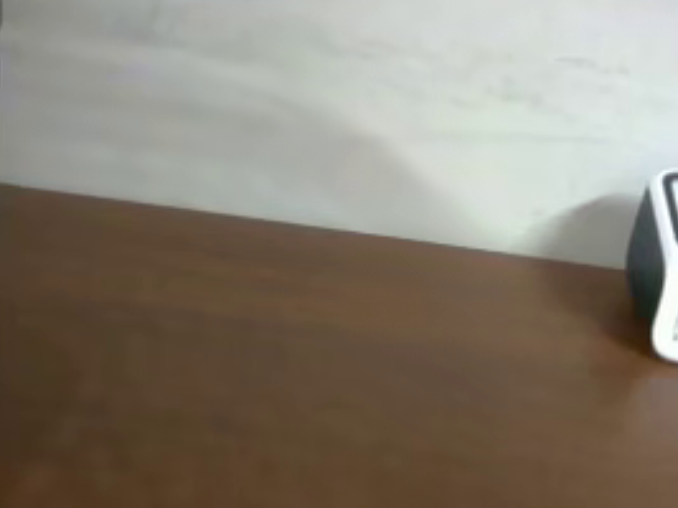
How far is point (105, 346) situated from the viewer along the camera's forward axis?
456mm

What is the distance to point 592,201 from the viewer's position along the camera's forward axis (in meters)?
0.63

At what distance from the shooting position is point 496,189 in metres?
0.63

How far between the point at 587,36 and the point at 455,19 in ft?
0.30

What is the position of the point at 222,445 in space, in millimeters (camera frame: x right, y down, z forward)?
(-56, 92, 389)

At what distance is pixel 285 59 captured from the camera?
1.978ft

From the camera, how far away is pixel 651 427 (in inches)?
17.58

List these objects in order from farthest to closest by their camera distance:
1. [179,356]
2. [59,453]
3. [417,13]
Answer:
[417,13], [179,356], [59,453]

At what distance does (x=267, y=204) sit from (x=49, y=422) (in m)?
0.30

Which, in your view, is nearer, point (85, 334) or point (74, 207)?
point (85, 334)

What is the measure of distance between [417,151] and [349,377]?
226 millimetres

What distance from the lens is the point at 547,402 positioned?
458mm

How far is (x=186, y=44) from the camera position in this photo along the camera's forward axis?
0.60 metres

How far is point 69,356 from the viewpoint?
44.4 cm

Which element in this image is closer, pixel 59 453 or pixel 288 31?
pixel 59 453

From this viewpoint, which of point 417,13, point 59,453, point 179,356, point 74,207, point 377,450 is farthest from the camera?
point 74,207

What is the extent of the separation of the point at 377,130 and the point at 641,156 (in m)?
0.20

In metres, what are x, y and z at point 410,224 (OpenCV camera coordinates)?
(0.055, -0.022, 0.647)

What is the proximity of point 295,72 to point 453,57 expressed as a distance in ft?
0.37

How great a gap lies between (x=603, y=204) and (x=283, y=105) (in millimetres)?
251

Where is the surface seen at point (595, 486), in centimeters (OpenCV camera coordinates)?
(12.6, 11.4, 39.4)

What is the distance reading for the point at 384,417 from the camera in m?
0.43

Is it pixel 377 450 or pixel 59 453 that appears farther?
pixel 377 450
